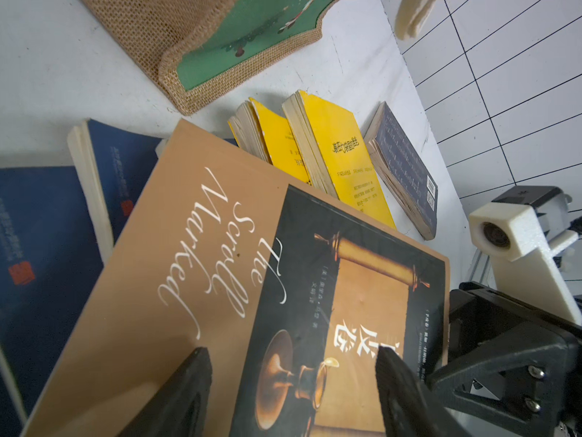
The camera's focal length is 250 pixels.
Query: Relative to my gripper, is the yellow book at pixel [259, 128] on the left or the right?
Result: Confirmed: left.
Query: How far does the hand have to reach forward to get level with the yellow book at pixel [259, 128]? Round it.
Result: 4 inches.
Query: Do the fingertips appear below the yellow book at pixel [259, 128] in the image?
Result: Yes.
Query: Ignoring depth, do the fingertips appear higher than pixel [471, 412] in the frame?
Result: Yes.
